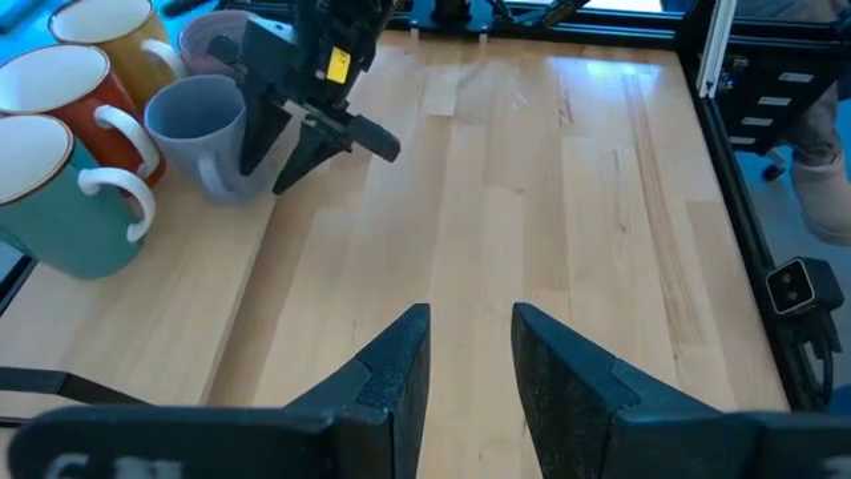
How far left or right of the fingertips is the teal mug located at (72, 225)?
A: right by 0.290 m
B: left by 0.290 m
B: left by 0.290 m

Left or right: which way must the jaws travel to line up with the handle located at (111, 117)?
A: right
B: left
B: left

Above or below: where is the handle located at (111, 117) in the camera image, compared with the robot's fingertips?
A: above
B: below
A: above

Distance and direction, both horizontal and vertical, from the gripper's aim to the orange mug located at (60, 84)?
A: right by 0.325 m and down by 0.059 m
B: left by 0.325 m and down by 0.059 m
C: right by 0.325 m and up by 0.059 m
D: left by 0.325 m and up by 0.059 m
D: left by 0.325 m and up by 0.059 m

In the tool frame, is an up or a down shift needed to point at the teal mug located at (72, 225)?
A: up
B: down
B: down

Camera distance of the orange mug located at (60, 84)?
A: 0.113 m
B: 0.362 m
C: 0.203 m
B: 0.362 m

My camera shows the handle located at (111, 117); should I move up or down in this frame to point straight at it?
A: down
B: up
B: up

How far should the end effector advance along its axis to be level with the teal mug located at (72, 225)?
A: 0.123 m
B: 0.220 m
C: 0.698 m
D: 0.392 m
B: 0.220 m

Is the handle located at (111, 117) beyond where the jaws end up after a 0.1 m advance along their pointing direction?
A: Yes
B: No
A: Yes

